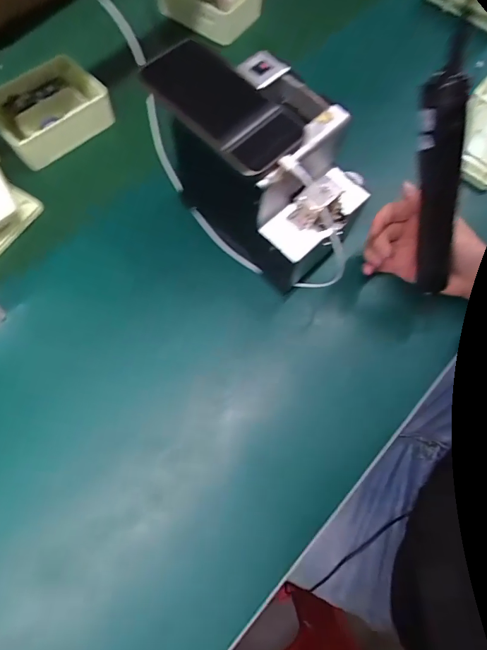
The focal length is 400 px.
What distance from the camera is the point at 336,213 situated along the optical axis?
0.422 metres

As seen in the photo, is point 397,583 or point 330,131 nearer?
point 330,131

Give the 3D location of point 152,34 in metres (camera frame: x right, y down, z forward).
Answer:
(-0.147, -0.471, 0.642)

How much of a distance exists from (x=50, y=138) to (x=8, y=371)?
30.6cm

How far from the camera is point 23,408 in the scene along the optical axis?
18.49 inches

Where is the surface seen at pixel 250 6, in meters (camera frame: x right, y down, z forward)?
(0.012, -0.512, 0.636)

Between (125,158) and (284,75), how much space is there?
0.284m

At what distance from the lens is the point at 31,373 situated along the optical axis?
0.473 m

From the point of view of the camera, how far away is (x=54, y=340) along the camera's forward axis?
0.483 meters

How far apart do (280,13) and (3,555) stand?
0.963m

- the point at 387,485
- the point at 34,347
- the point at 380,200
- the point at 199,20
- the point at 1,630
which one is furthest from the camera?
the point at 380,200

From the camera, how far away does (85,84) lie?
0.548 metres

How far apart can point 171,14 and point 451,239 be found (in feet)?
1.889

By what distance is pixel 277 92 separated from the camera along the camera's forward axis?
15.97 inches

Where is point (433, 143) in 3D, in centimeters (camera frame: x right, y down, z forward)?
(16.2, -15.4, 33.7)

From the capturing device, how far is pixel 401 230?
0.459 m

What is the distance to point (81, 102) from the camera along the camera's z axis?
21.55 inches

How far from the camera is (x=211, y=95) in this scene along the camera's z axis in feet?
1.299

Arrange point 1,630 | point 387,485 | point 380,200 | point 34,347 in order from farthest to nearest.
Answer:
point 380,200
point 387,485
point 34,347
point 1,630

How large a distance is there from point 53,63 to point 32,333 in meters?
0.374

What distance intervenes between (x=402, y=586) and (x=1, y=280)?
650 mm

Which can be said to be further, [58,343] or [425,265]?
[58,343]

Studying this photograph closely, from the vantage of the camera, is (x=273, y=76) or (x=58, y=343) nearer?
(x=273, y=76)
